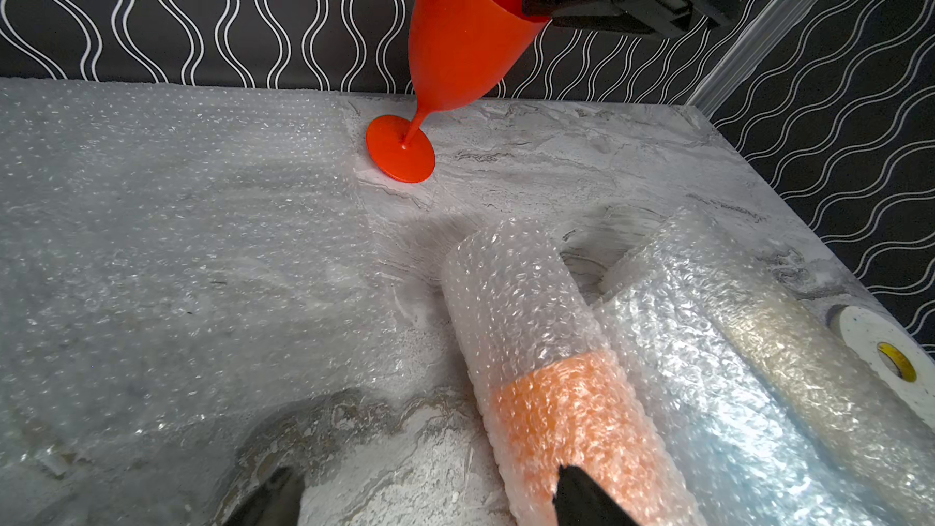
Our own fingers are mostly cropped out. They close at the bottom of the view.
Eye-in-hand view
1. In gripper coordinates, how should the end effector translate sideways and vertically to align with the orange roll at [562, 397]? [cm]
6.8 cm right, 3.9 cm down
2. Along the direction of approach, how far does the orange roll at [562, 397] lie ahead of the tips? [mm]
77 mm
